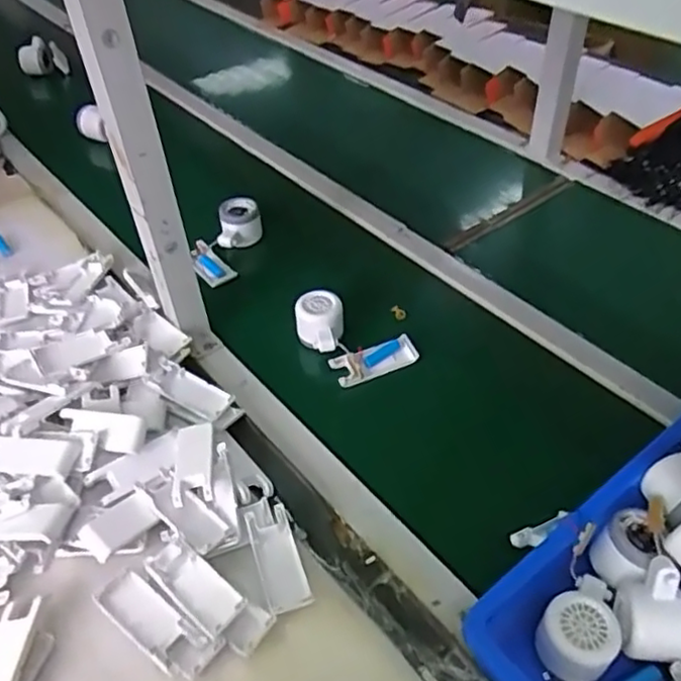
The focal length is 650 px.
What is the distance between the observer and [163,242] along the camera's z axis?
725 mm

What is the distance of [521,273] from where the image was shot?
108.0cm

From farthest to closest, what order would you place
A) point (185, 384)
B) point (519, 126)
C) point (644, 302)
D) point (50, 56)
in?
point (50, 56) → point (519, 126) → point (644, 302) → point (185, 384)

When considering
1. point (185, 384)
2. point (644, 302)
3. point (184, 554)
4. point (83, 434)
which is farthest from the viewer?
point (644, 302)

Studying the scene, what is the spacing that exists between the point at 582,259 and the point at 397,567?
2.139 feet

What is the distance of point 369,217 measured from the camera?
1.002 metres

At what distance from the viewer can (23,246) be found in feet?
3.185

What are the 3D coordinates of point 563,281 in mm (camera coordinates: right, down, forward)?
(366, -97, 1064)

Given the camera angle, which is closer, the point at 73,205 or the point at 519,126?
the point at 73,205

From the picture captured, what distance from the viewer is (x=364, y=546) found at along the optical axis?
613 millimetres

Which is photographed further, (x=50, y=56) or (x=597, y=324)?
(x=50, y=56)

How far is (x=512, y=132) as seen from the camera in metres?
1.152

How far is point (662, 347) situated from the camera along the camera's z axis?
102.2cm

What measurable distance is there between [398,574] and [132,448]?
0.287 m

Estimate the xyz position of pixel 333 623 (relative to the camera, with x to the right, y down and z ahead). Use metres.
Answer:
(-0.006, 0.247, 0.564)

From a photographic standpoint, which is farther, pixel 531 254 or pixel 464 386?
pixel 531 254

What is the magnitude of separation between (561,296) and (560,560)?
61.2cm

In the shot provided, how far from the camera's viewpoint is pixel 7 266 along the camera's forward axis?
94.2cm

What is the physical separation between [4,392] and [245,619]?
1.228ft

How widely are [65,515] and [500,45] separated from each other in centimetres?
132.7

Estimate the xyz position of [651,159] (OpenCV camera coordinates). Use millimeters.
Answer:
(513, -300, 1070)

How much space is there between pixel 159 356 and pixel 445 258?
43.2cm

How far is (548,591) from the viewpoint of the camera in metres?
0.532
